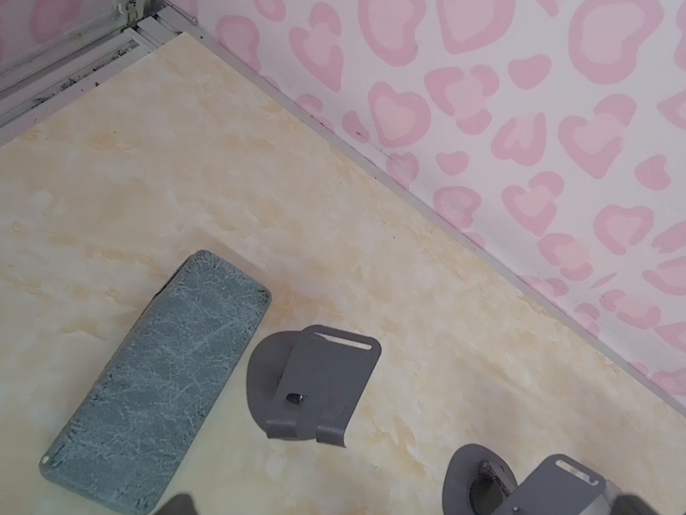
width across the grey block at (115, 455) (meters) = 0.067
